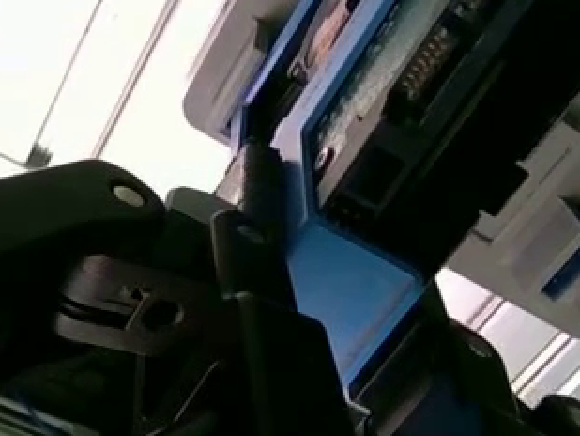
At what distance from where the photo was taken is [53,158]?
297mm

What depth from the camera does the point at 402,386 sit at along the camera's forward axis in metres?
0.127

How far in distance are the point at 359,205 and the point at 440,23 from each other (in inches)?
1.23

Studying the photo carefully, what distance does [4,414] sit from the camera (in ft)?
3.956

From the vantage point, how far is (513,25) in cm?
11.1

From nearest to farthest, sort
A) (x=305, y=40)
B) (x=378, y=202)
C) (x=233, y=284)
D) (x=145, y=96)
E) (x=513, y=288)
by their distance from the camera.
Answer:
(x=233, y=284)
(x=378, y=202)
(x=305, y=40)
(x=145, y=96)
(x=513, y=288)

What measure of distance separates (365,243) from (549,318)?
224mm

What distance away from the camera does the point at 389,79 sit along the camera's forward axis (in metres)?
0.126

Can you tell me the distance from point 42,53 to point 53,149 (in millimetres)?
38

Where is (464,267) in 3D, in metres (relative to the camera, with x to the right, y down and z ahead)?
(0.072, 0.021, 0.309)

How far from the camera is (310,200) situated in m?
0.131

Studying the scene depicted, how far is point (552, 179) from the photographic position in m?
0.283

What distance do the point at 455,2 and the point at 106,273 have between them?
0.066m

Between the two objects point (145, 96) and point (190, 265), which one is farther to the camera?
point (145, 96)

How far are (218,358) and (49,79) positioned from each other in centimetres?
22.0

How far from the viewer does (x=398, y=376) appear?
129 millimetres

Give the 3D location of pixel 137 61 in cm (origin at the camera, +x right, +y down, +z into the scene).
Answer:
(-5.7, -5.8, 28.0)

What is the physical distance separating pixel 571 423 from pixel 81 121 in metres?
0.225

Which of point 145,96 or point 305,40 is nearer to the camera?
point 305,40

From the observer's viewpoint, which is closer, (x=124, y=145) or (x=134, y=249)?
(x=134, y=249)

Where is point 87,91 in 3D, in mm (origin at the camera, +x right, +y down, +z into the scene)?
(-77, -48, 285)

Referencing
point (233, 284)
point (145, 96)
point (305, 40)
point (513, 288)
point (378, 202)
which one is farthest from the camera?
point (513, 288)

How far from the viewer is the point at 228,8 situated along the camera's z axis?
269 millimetres
